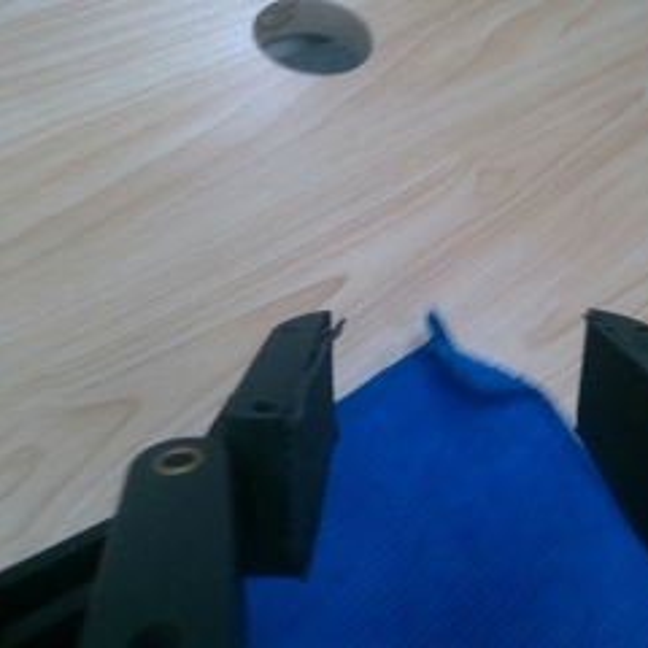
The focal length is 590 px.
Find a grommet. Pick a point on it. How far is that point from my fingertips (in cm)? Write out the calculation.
Where the fingertips would meet: pixel (447, 363), depth ≈ 11.4 cm
Grommet: pixel (311, 31), depth ≈ 24.5 cm
Forward = object depth − fingertip depth = 24.5 − 11.4 = 13.1 cm
Right of the fingertips ≈ -4.6 cm
Down from the fingertips ≈ -13.1 cm
Total distance = √(forward² + right² + down²) = √(13.1² + (-4.6)² + (-13.1)²) = 19.1 cm
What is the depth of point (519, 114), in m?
0.24
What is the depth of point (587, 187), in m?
0.23
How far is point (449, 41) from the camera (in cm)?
25.8
